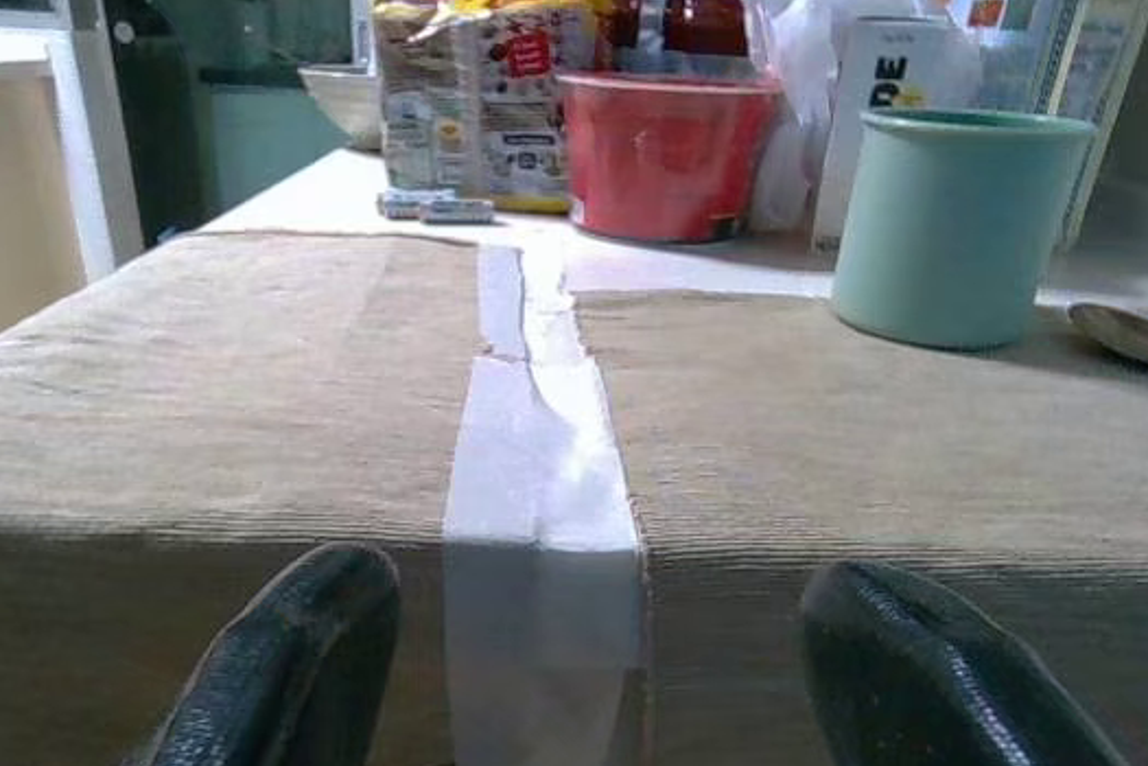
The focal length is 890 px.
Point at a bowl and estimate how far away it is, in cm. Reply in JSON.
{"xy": [342, 90], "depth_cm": 71.8}
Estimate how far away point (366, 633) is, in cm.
9.1
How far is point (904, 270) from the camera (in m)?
0.322
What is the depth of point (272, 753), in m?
0.063
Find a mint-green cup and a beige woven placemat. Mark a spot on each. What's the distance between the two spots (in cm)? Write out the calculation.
Mint-green cup: at (958, 198), depth ~ 30.3 cm
Beige woven placemat: at (51, 515), depth ~ 19.9 cm
Difference across the image ~ 27.7 cm
Depth difference = 30.3 - 19.9 = 10.4 cm
Total distance = sqrt(difference across the image**2 + depth difference**2) = sqrt(27.7**2 + 10.4**2) = 29.6 cm
